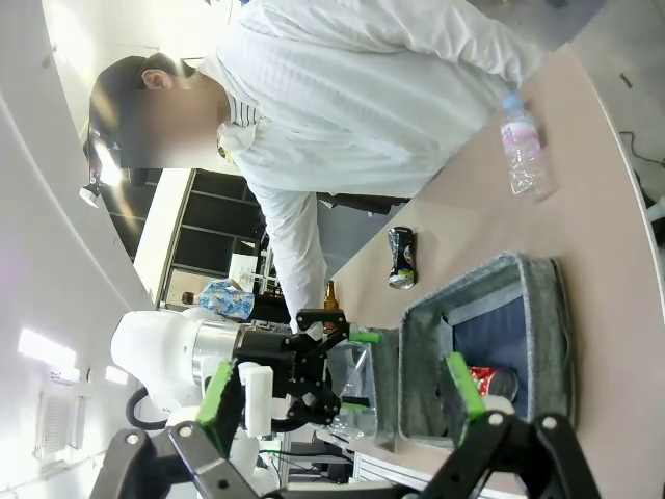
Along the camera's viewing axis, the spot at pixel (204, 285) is 550.2 cm out.
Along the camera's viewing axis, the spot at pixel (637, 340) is 28.1 cm out.
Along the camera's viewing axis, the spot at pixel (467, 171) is 65.3 cm out.
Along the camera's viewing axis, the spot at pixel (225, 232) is 577.3 cm out.
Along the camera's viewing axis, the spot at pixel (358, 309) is 107.5 cm out.
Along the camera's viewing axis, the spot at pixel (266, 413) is 36.8 cm out.
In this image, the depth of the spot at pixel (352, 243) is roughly 391.6 cm.
